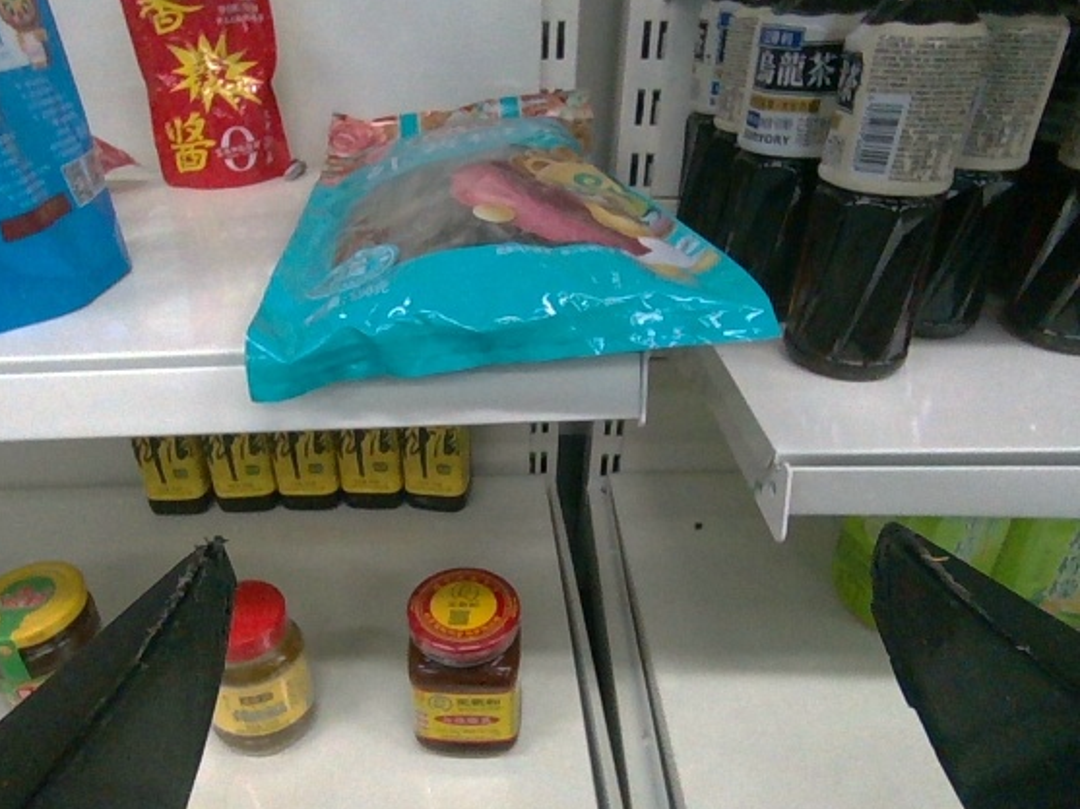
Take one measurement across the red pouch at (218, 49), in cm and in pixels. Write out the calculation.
True size ≈ 9.6 cm
Edge pixels: (140, 69), (275, 35)
Apparent size = √((275 − 140)² + (69 − 35)²) = 139 px
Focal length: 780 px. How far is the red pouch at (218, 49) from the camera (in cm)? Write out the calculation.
Depth = focal length × true size ÷ apparent size = 780 × 9.6 ÷ 139 = 53.9 cm
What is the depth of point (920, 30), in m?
0.338
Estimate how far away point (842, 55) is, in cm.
40.8
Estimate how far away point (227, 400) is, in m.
0.323
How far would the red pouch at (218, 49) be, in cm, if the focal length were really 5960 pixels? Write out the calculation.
Depth = focal length × true size ÷ apparent size = 5960 × 9.6 ÷ 139 = 411.6 cm
